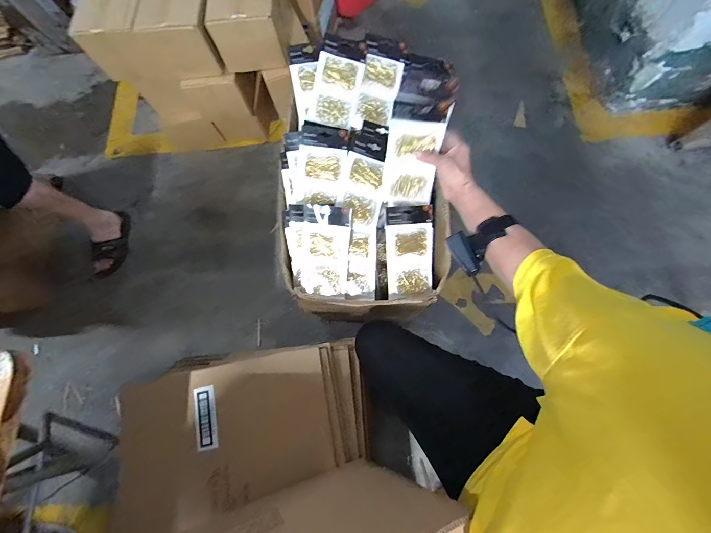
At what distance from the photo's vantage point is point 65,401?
3.482 feet

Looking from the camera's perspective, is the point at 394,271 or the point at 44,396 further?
the point at 44,396

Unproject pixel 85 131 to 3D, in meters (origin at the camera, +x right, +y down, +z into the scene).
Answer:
(-1.337, -0.668, 1.513)

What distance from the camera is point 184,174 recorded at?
1.347m

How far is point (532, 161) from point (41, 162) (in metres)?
2.407

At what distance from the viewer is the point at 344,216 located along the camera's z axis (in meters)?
0.611

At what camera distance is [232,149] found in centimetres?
134.8

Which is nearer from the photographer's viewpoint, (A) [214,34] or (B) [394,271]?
(B) [394,271]

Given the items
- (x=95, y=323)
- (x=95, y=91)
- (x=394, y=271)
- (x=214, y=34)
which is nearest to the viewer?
(x=394, y=271)

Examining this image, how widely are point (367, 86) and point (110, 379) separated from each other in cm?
130.0

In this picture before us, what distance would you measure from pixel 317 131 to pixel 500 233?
0.417m

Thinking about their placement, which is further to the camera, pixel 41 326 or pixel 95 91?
pixel 95 91

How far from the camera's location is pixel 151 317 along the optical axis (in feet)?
4.053

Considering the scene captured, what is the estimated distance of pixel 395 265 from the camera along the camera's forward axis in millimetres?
641

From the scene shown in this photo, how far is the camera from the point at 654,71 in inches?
49.84

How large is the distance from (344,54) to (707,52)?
156.5 cm

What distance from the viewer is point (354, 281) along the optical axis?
0.663 m

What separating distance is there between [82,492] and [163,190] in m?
1.120

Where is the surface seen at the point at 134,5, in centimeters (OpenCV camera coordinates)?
(-65.6, -77.6, 90.9)

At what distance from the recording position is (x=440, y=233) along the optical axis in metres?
0.698

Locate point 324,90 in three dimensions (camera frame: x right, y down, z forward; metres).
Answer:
(-0.068, -0.379, 0.659)

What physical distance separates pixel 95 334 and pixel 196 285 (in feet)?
1.296

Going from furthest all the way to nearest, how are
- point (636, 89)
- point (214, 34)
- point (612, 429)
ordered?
point (636, 89) > point (214, 34) > point (612, 429)
